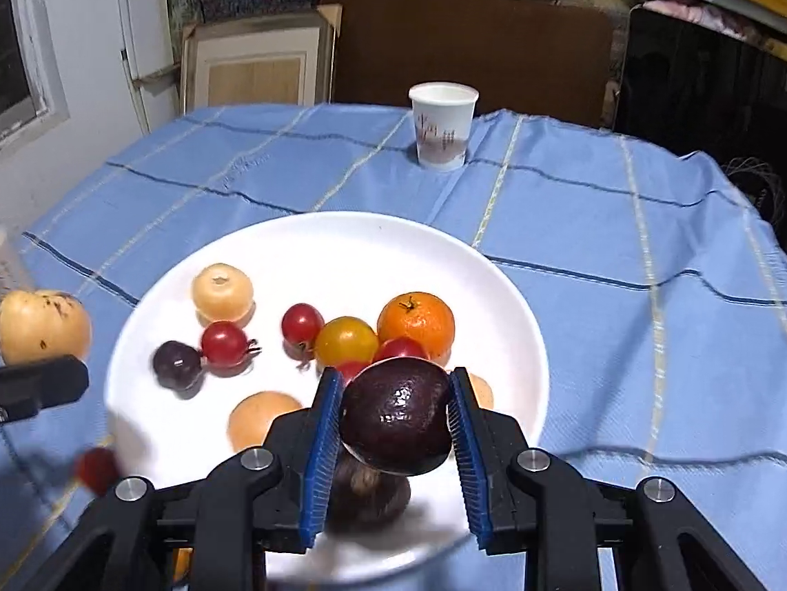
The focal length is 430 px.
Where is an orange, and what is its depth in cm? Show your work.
Pixel: (422, 318)
Opposite edges: (382, 309), (454, 335)
Span in the image = √((454 - 382)² + (335 - 309)²) = 77 px
True span ≈ 4.3 cm
Distance = focal length · true span / span in the image = 430 · 4.3 / 77 = 24.0 cm
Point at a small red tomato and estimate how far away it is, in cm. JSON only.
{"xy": [227, 345], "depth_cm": 23.6}
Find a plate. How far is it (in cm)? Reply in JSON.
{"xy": [342, 261], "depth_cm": 31.7}
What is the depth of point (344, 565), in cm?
14.4
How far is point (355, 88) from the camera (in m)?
1.269
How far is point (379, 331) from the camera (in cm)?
24.1
